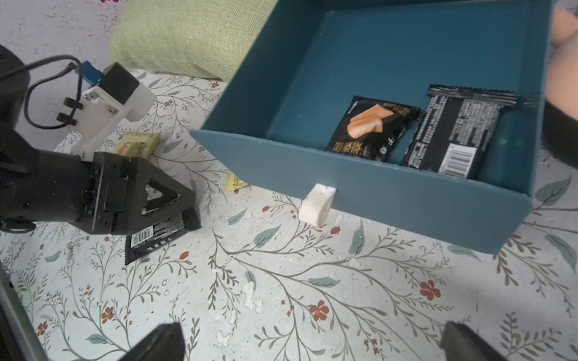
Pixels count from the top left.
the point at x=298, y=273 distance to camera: 0.258 meters
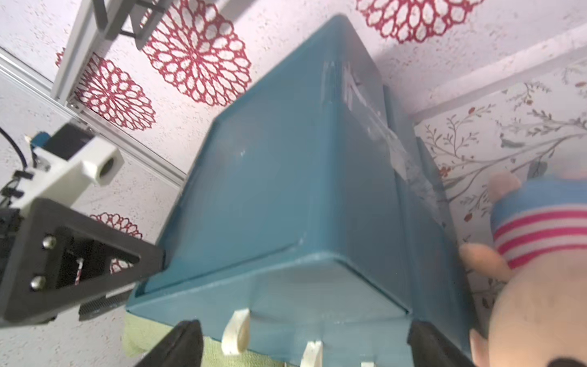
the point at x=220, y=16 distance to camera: 0.432 meters
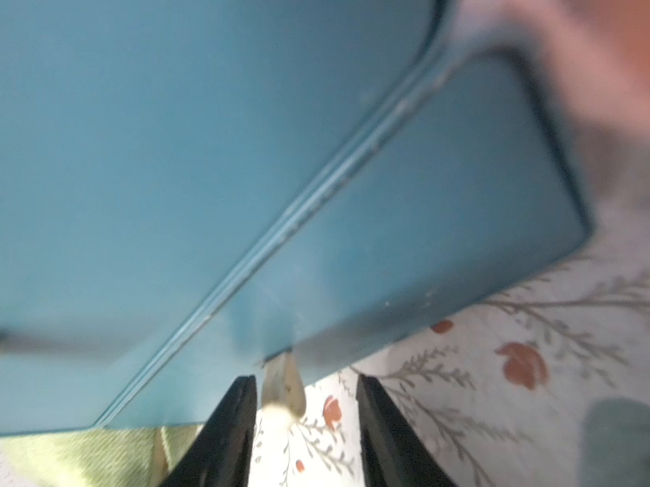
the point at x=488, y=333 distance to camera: 0.090 meters
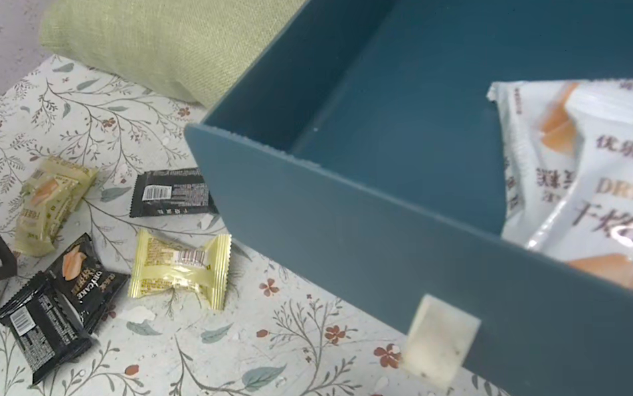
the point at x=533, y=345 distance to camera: 0.134 meters
